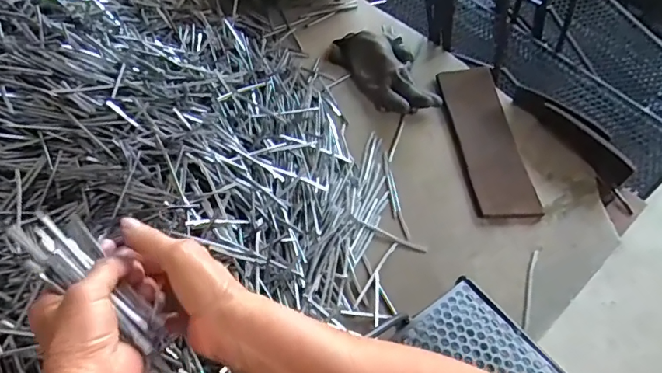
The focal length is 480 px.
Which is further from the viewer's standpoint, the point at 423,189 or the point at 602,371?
the point at 602,371

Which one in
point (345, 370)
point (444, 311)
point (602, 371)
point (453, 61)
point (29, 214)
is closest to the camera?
point (345, 370)

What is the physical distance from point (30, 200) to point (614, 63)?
103.5 centimetres

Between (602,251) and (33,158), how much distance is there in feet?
2.35

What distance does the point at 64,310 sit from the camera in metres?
0.33

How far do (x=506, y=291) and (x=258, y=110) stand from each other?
0.41 m

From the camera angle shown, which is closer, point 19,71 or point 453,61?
point 19,71

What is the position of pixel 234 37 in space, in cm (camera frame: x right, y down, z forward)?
(-14.8, -22.7, 73.0)

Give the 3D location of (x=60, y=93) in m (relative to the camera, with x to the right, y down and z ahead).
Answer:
(-0.339, -0.116, 0.600)

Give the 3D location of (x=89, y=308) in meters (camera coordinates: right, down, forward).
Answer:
(-0.167, 0.085, 0.332)

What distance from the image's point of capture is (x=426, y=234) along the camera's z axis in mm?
622

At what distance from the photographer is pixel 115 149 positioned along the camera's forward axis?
23.49 inches

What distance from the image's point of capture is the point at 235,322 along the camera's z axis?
341 mm

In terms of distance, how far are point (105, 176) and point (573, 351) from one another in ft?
3.41

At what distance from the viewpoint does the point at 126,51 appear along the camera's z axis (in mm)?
653

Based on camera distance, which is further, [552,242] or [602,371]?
[602,371]

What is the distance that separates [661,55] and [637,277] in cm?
72.3

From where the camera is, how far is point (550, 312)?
0.56 metres

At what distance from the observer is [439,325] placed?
48.6 cm

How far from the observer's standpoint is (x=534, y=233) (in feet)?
2.04

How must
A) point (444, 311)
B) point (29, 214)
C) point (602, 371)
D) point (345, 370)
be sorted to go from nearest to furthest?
point (345, 370)
point (444, 311)
point (29, 214)
point (602, 371)

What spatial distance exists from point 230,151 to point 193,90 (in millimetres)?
97

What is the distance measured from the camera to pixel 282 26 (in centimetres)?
82.3
